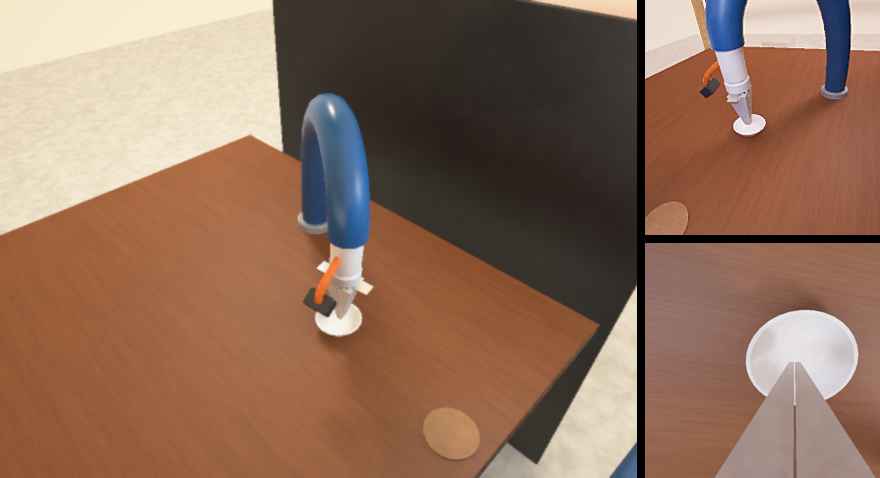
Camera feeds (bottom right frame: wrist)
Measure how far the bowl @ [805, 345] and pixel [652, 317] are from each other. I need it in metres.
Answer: about 0.126 metres
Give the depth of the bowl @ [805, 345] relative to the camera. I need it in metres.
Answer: about 0.136 metres
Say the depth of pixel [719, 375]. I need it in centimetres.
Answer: about 17.0 centimetres
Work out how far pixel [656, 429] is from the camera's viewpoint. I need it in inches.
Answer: about 8.9 inches
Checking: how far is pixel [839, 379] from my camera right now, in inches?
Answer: about 5.2 inches
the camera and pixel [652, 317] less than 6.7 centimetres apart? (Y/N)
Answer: N
